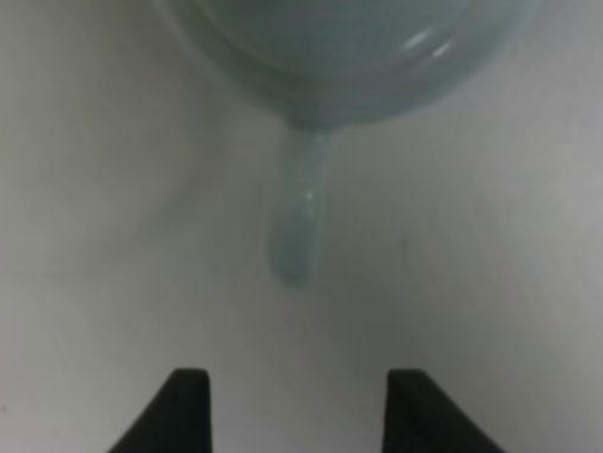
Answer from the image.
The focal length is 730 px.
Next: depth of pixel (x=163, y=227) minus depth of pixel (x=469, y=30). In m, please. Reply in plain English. Pixel (x=163, y=227) sits 0.029 metres further back.
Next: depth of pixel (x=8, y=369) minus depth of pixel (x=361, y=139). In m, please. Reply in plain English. Pixel (x=8, y=369) sits 0.038 metres further back.
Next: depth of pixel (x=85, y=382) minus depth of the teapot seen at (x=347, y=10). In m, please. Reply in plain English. Pixel (x=85, y=382) sits 0.050 metres further back.
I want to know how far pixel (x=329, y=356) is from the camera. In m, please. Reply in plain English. The camera is 0.211 metres from pixel (x=329, y=356).
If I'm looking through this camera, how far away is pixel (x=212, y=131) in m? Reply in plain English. About 0.192 metres from the camera.
